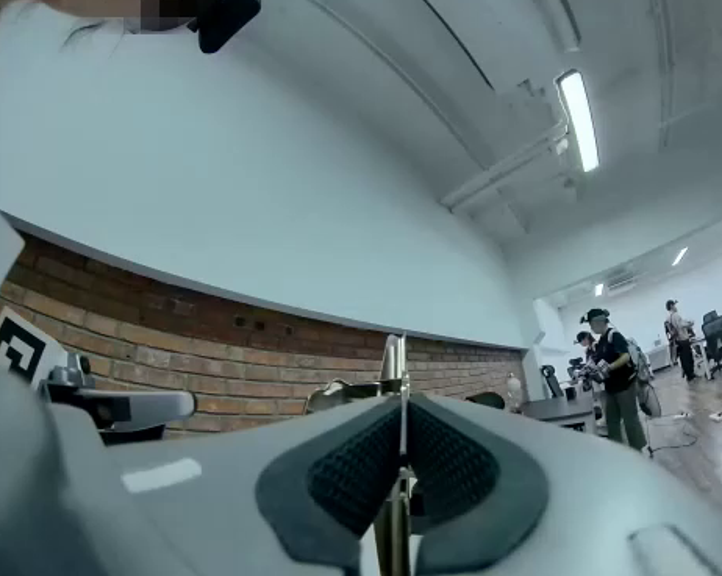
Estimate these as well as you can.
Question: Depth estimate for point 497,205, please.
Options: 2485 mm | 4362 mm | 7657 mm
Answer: 2485 mm

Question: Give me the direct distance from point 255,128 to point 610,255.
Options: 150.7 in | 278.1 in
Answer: 150.7 in

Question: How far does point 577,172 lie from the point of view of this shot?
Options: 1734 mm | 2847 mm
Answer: 1734 mm

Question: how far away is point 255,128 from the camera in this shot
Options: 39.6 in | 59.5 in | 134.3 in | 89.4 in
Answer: 39.6 in

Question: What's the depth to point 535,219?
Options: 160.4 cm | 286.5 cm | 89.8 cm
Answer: 286.5 cm

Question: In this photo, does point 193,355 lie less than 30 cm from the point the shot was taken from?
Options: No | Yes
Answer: No

